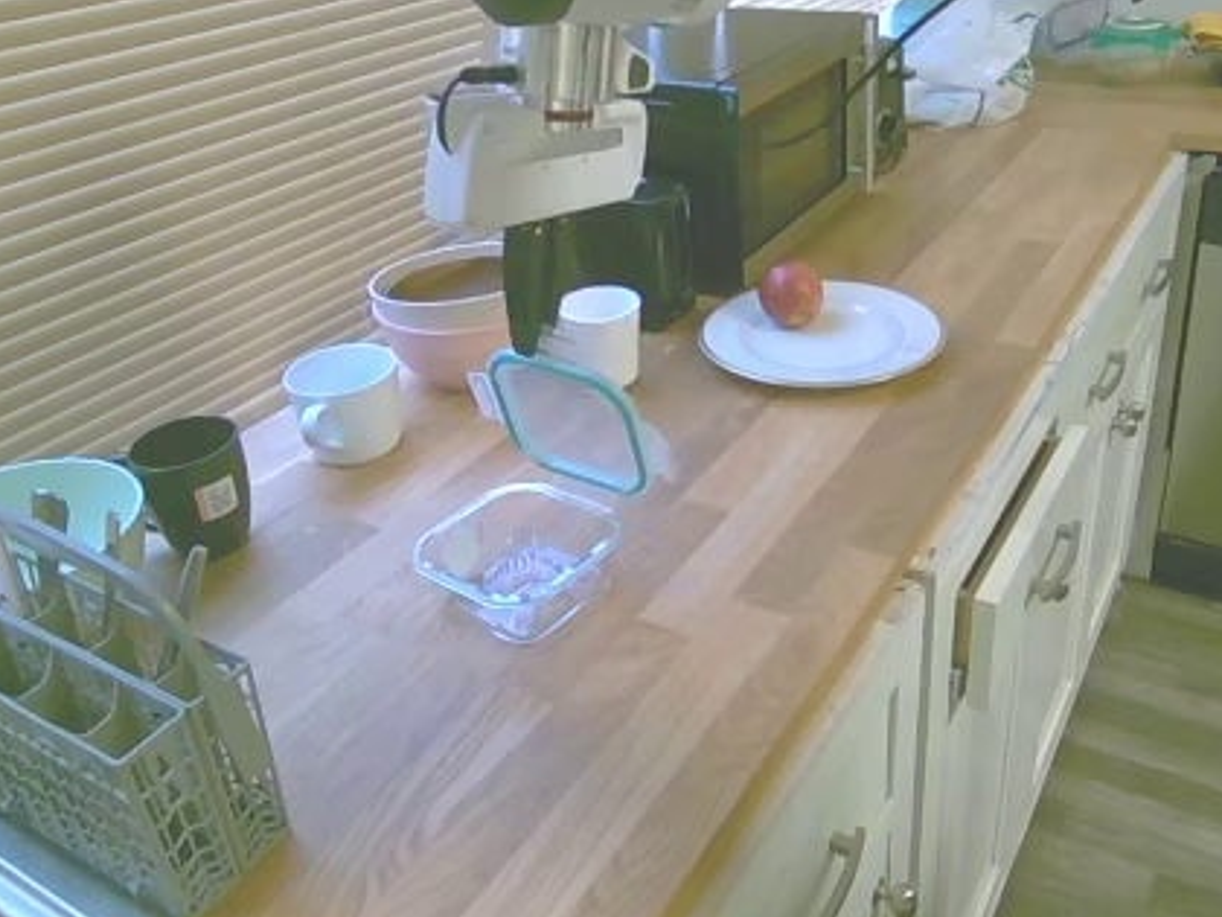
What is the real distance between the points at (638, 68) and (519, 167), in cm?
12.2
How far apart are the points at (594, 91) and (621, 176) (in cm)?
10.4
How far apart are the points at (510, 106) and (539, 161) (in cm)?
4.8
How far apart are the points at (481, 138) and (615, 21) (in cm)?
10.9
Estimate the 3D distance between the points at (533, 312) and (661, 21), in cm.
22.5
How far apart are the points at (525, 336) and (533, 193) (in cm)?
11.0
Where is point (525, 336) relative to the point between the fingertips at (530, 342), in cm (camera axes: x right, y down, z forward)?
-0.3, -0.4, -1.0
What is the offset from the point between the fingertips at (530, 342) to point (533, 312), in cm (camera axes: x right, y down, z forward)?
0.5, -1.9, -2.4
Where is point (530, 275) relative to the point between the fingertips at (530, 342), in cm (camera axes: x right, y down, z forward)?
0.4, -4.4, -3.7
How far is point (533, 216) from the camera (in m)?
0.75
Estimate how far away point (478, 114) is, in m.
0.67
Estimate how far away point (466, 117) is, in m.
0.67
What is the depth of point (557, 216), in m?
0.77
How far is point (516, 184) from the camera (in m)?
0.71
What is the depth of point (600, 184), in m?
0.80
